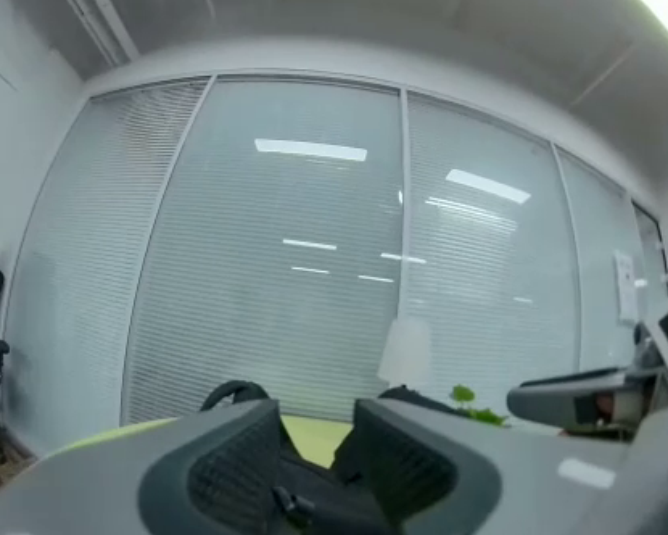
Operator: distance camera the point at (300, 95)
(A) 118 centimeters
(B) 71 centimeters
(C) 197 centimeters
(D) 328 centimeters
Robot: (A)
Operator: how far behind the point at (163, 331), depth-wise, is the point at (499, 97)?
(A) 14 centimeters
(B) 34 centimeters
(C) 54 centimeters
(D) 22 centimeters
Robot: (C)
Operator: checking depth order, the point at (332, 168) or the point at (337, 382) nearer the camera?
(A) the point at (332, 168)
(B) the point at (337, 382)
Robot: (B)
